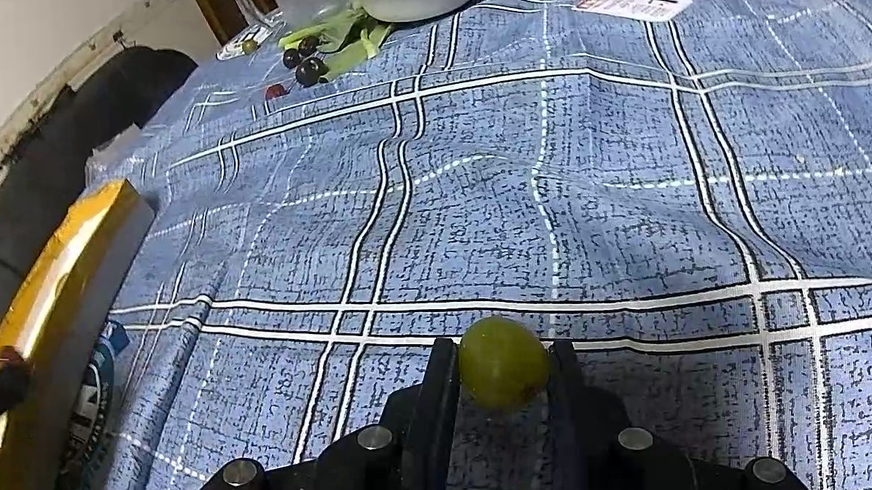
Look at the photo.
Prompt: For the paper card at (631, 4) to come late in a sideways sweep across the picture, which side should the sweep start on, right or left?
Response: left

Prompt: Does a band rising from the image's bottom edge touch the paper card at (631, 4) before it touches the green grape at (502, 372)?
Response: no

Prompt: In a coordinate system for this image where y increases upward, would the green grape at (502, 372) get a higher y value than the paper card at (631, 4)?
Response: no

